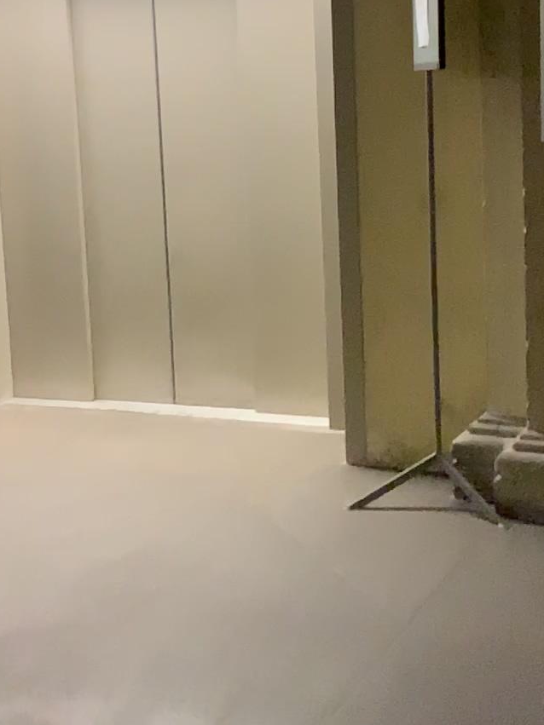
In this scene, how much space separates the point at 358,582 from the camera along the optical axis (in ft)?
12.5

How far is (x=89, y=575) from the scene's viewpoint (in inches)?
155

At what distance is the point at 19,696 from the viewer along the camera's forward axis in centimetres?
322

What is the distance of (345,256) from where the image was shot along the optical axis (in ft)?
15.7

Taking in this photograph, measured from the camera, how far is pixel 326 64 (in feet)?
15.3

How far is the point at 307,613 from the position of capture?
3614 mm

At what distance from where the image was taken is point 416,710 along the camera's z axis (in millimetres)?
3069

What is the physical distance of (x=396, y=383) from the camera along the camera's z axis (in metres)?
4.77

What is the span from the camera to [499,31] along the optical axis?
4141 mm
